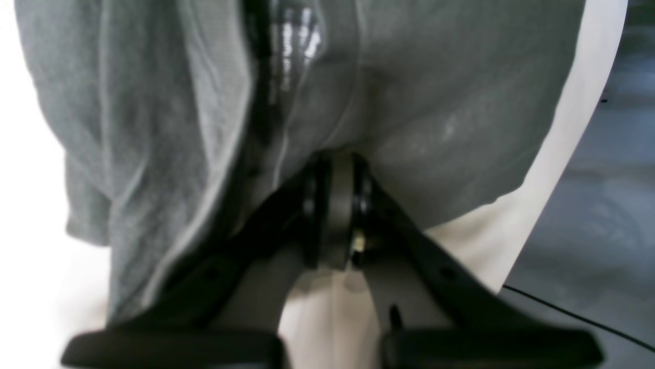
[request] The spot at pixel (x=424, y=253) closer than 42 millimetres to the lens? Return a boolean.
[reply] false
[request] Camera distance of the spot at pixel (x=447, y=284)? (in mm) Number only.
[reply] 62
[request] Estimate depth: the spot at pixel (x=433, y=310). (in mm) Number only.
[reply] 59
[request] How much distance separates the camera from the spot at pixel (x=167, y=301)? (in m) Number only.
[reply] 0.056
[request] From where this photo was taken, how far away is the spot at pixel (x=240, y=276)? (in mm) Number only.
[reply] 64
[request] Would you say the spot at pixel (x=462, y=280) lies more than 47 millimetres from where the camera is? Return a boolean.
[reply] true
